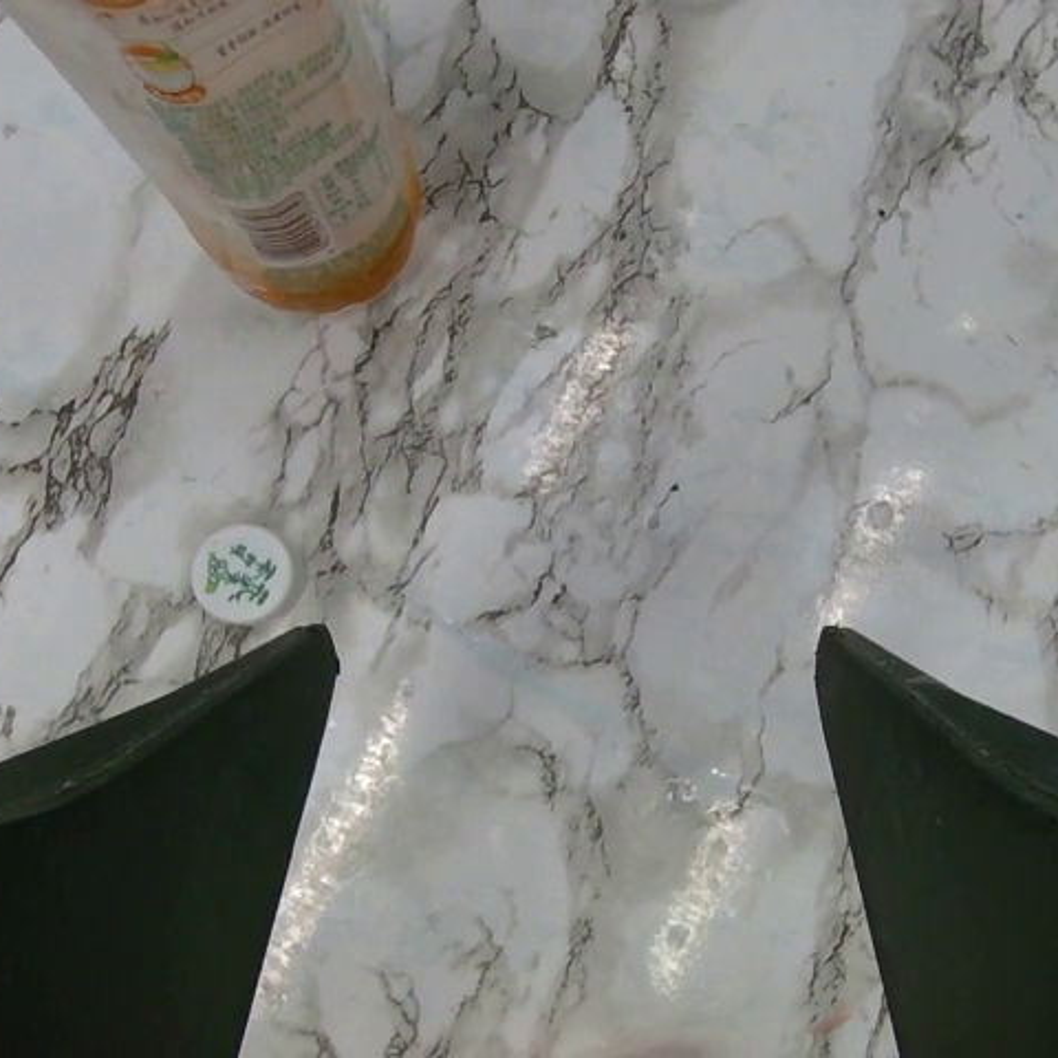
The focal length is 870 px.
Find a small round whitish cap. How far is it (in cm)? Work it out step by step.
Pixel: (241, 571)
Edge pixels: (192, 575), (294, 575)
Size in pixels = 294 − 192 = 102 px
Physical size ≈ 2.9 cm
Depth = focal length × physical size / size in pixels = 870 × 2.9 / 102 = 24.7 cm
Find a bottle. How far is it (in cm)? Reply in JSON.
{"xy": [252, 104], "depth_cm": 16.7}
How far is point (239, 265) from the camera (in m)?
0.232
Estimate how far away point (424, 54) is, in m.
0.285
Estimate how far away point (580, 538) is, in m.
0.271
